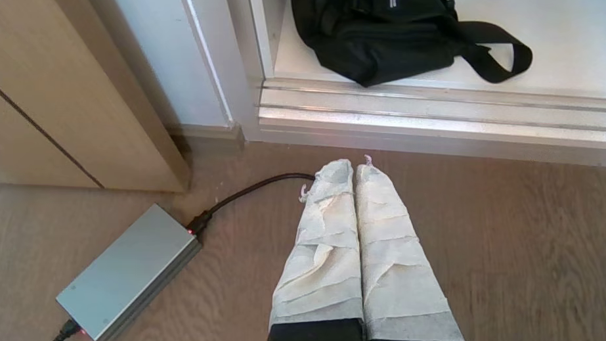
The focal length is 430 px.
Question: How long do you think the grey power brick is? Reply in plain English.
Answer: In the real world, the longest dimension of the grey power brick is about 21.9 centimeters.

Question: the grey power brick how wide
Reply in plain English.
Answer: Width-wise, the grey power brick comes in at 11.3 centimeters.

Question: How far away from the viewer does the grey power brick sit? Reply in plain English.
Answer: From where the picture was taken, the grey power brick is about 68.5 centimeters away.

